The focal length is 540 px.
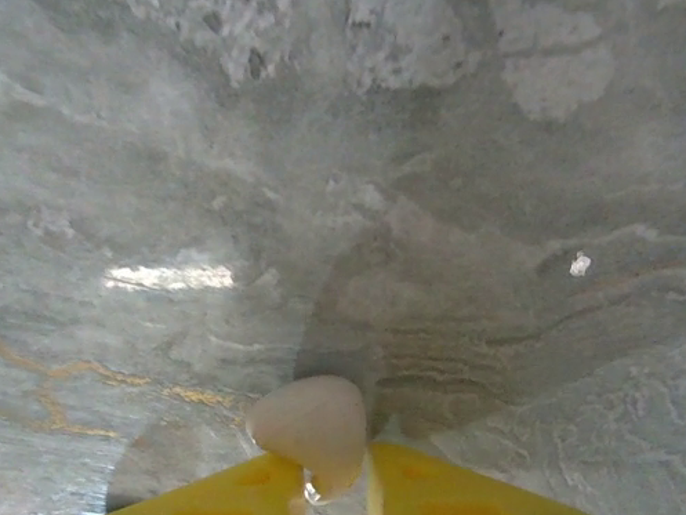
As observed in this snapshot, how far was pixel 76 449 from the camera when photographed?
106mm

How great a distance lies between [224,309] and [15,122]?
0.129 feet

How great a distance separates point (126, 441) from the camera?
4.05 inches

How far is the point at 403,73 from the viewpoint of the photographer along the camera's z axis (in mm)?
64

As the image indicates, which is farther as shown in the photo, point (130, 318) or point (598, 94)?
point (130, 318)

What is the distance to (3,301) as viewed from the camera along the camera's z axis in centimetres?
8.9

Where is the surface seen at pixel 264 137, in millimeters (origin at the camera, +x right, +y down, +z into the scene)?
(-10, -16, 70)

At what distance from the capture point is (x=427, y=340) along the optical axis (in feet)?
0.271

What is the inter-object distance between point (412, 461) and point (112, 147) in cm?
6.4

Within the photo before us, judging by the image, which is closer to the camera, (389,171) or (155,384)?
(389,171)

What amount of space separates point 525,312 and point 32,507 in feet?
0.377

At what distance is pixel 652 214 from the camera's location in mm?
69

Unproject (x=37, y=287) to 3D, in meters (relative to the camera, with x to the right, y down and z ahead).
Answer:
(-0.050, 0.005, 0.087)

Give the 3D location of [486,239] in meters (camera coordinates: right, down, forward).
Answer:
(0.019, -0.002, 0.073)

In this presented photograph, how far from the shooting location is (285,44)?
64 millimetres

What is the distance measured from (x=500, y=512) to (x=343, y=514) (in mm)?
46

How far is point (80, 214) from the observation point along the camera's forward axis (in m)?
0.079

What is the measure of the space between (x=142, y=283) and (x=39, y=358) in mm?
29

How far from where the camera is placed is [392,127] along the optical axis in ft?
0.222

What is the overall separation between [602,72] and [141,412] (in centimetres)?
9.1

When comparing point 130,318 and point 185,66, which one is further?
point 130,318
